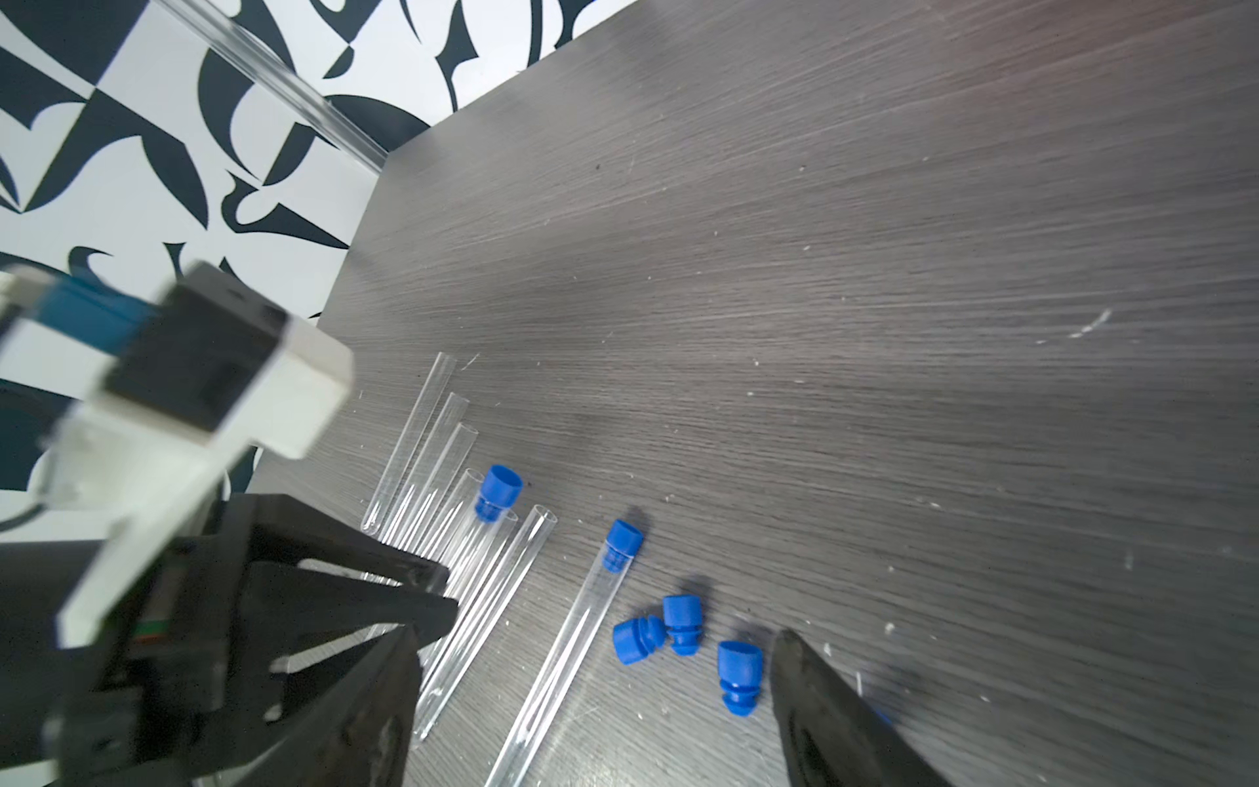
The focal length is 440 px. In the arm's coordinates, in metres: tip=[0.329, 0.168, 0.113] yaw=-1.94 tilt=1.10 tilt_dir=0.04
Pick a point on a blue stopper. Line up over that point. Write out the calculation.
Blue stopper: at (741, 660)
Spot straight below the gripper: (765, 651)
Error right in the image ≈ -0.008 m
Error up in the image ≈ -0.002 m
Image right, in the arm's axes = (cos(yaw), sin(yaw)) = (cos(-1.94), sin(-1.94)) = (-0.361, -0.933)
Image up, in the arm's axes = (-sin(yaw), cos(yaw)) = (0.933, -0.361)
Move = error right * image right + error up * image up = -0.008 * (-0.361, -0.933) + (-0.002) * (0.933, -0.361) = (0.001, 0.008) m
Goal = tip + move = (0.329, 0.168) + (0.001, 0.008) = (0.330, 0.176) m
Distance to move = sqrt(0.001^2 + 0.008^2) = 0.008 m
Lined up already (within 0.02 m)? 0.008 < 0.02, so yes
